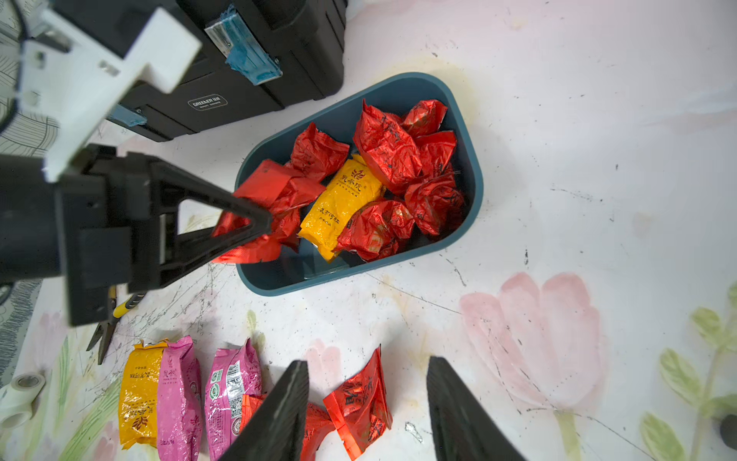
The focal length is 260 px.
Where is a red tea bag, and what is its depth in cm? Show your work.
Pixel: (357, 402)
Edges: (345, 382), (390, 428)
Span in the image = sqrt((390 - 345)^2 + (428 - 382)^2) = 64 px
True span: about 5.6 cm
Distance from the camera = focal length * true span / span in the image = 260 * 5.6 / 64 = 22.8 cm
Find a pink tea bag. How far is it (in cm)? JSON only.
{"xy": [177, 407], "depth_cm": 28.1}
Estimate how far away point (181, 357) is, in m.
0.29
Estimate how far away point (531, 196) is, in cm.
24.2
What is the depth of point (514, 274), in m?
0.23
